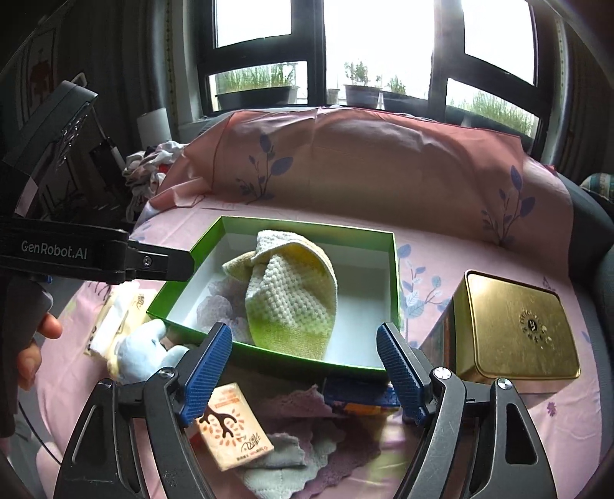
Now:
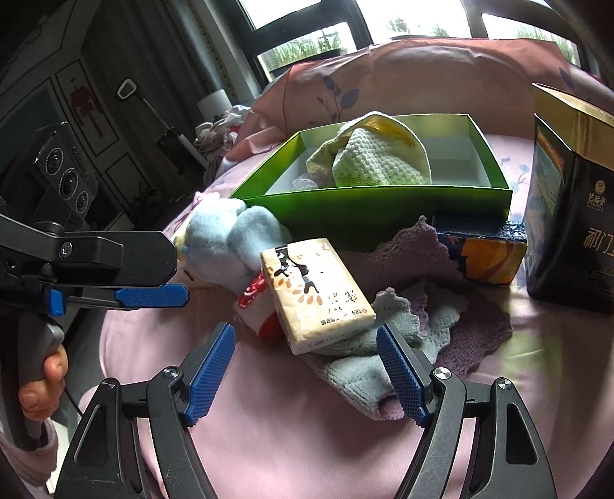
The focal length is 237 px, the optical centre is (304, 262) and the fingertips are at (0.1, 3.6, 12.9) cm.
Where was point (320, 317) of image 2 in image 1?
[235, 455]
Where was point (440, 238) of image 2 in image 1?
[327, 400]
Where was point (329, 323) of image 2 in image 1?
[242, 459]
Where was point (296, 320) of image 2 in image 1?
[219, 457]
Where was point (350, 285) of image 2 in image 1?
[255, 429]
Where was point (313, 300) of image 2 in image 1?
[229, 443]
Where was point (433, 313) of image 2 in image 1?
[316, 444]
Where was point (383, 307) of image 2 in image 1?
[279, 442]
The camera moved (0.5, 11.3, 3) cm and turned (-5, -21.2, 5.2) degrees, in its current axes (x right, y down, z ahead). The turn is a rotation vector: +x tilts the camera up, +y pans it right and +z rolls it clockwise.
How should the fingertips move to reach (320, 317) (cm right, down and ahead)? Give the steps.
In image 1: (235, 455)
Lens distortion: too large to triangulate
Estimated depth ≈ 12.7 cm
Right of the camera = (x - centre x) × depth / focal length = (320 - 304) × 12.7 / 237 = 0.9 cm
Down from the camera = (y - centre y) × depth / focal length = (317 - 262) × 12.7 / 237 = 2.9 cm
From the fingertips = (right, down, depth) - fingertips = (0.9, 2.9, 12.7) - (0.1, 3.6, 12.9) = (0.8, -0.7, -0.2) cm
Is that point where the fingertips would close? yes
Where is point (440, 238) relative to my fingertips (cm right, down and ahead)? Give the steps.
In image 1: (327, 400)
Lens distortion: too large to triangulate
Estimated depth ≈ 13.4 cm
Right of the camera ≈ 8.7 cm
Down from the camera ≈ -1.6 cm
From the fingertips = (right, down, depth) - fingertips = (8.7, -1.6, 13.4) - (0.1, 3.6, 12.9) = (8.6, -5.2, 0.5) cm
Is that point where the fingertips would close? no
